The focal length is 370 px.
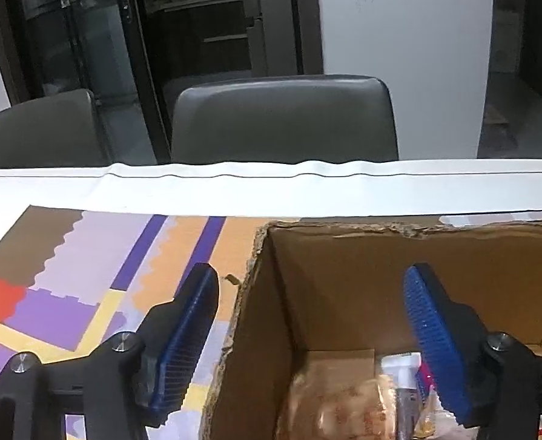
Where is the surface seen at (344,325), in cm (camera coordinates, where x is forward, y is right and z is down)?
(26.8, 5.4, 8.0)

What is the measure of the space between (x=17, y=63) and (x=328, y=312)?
196.5 cm

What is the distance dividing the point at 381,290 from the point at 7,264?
20.33 inches

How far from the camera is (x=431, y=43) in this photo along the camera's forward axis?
41.31 inches

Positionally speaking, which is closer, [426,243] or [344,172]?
[426,243]

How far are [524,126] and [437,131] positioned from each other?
1245mm

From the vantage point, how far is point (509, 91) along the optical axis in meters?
2.387

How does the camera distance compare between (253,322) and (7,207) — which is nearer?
(253,322)

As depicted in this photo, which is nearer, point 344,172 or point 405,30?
point 344,172

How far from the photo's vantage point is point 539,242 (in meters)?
0.184

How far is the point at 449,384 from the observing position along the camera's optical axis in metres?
0.074

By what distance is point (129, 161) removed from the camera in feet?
5.847

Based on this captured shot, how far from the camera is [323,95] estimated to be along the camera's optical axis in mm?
554

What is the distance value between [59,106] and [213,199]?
0.505 meters

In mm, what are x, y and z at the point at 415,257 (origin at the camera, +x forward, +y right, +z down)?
(211, 86, 24)

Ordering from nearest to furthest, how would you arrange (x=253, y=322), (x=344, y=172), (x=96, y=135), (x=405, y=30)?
(x=253, y=322), (x=344, y=172), (x=96, y=135), (x=405, y=30)

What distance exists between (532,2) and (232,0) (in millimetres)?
2608

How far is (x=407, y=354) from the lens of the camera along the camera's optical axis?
270 mm

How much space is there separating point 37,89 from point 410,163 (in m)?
1.862

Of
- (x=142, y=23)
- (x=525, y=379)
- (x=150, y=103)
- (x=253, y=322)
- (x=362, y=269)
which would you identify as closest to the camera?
(x=525, y=379)

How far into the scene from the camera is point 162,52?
3.126 metres

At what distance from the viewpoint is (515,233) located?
18.6cm

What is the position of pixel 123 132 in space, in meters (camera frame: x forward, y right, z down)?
(1.674, -0.721, -0.401)
